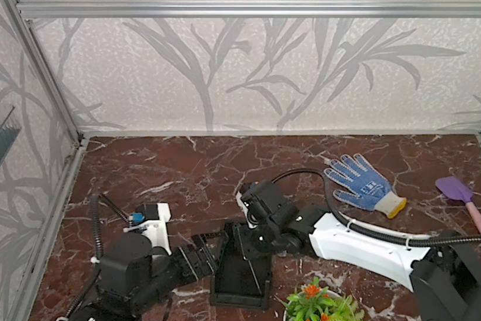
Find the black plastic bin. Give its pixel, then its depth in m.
(241, 279), 0.967 m
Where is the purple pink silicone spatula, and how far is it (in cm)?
(451, 186), 111.2 cm
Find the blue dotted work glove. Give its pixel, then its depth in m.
(369, 190), 1.108 m
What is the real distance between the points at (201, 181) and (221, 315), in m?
0.367
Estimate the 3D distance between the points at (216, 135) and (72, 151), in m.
0.424
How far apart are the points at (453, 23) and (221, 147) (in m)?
0.660
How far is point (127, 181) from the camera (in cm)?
114.0
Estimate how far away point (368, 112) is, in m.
1.233
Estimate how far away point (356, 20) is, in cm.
101.6
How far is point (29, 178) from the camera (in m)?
1.062
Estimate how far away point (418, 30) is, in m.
1.043
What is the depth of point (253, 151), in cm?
120.7
